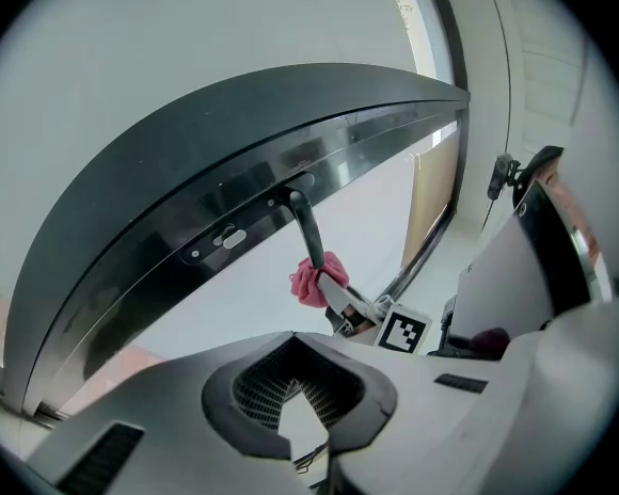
Q1. What's the depth to the cloth at (310, 278)? No need to be exact.
A1. About 28 centimetres.

Q2. Find the distance between pixel (393, 326) and the camera. No need to be exact.
A2. About 20 centimetres.

Q3. Would you say pixel (414, 322) or pixel (352, 313) is farther from the camera?
A3. Pixel (352, 313).

Q4. What is the depth value of pixel (371, 344)? No need to be exact.
A4. About 21 centimetres.

